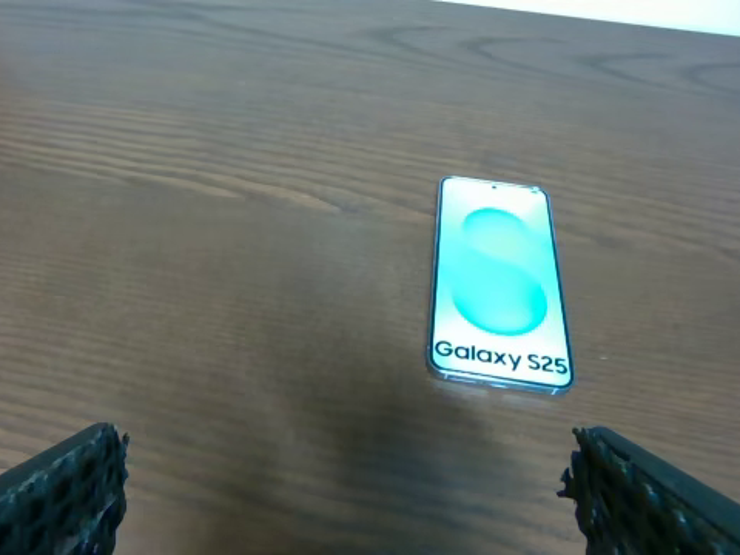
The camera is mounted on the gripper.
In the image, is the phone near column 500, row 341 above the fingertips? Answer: Yes.
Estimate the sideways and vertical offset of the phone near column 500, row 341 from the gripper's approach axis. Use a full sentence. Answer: The in-plane displacement from the gripper axis to the phone near column 500, row 341 amounts to 0.075 metres right and 0.064 metres down.
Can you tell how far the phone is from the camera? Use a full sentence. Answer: The depth of the phone is 0.246 metres.
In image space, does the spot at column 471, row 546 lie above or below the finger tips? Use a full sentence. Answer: The spot at column 471, row 546 appears below the finger tips in the 2D image.
